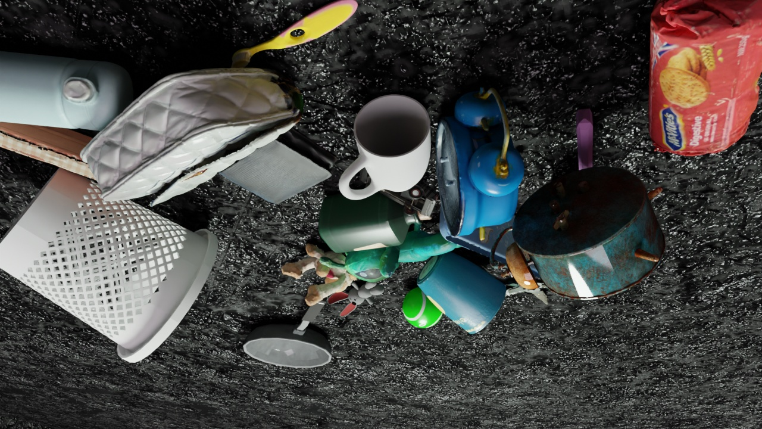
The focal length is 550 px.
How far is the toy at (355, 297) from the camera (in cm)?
89.4
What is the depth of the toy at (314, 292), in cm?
80.0
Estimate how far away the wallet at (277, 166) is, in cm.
62.0
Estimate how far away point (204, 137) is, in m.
0.487
